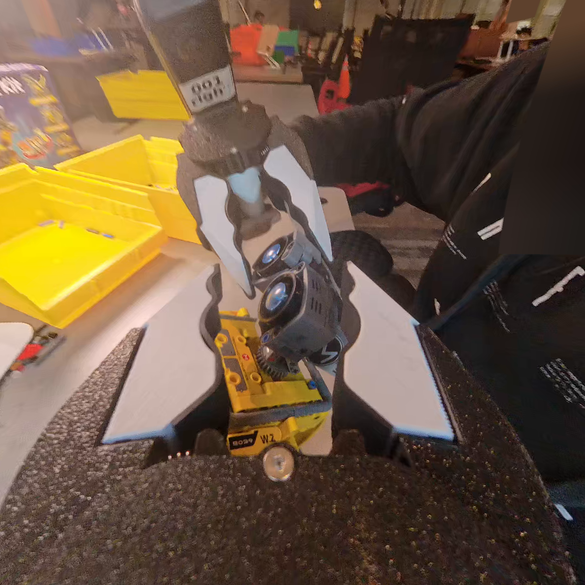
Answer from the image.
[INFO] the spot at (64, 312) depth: 323 millimeters
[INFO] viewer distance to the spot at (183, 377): 73 millimeters
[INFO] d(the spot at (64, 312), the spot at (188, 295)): 323 millimeters
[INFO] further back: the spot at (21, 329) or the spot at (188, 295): The spot at (21, 329)
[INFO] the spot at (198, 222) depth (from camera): 193 millimeters
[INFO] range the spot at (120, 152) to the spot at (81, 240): 218 millimeters
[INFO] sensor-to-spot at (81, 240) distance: 479 millimeters
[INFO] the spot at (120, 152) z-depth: 562 millimeters
